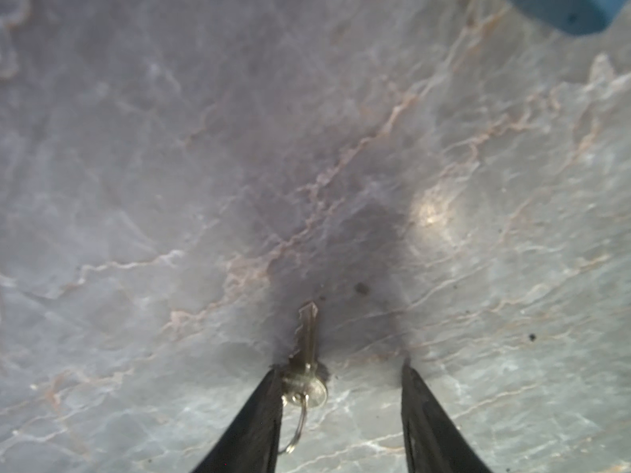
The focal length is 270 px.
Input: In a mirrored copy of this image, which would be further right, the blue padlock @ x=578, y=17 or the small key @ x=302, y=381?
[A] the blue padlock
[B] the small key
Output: B
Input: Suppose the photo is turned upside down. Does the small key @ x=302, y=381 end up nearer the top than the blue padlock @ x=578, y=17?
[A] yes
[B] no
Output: A
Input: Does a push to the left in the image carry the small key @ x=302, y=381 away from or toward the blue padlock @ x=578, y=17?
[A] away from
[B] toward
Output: A
